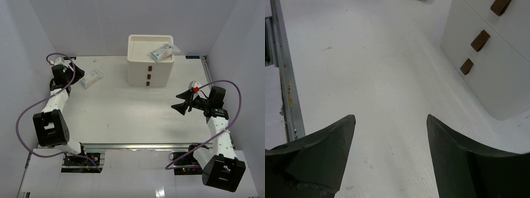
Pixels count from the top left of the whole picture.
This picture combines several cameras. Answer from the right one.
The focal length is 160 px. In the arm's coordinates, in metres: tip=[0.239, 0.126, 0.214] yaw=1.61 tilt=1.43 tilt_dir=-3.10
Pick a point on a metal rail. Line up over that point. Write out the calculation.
Metal rail: pixel (283, 82)
Spot straight below the gripper: (393, 161)
Offset right in the image: about -0.291 m
Offset up in the image: about 0.191 m
Image right, in the arm's axes = (cos(yaw), sin(yaw)) = (cos(1.61), sin(1.61)) = (-0.039, 0.999)
Image up, in the arm's axes = (-sin(yaw), cos(yaw)) = (-0.999, -0.039)
Move = offset right * image right + offset up * image up = -0.291 * (-0.039, 0.999) + 0.191 * (-0.999, -0.039) = (-0.179, -0.298) m
Target = tip + move = (0.239, 0.126) + (-0.179, -0.298) = (0.060, -0.172) m
Distance to move = sqrt((-0.179)^2 + (-0.298)^2) = 0.348 m
Lined up already (within 0.02 m)? 0.348 >= 0.02, so no
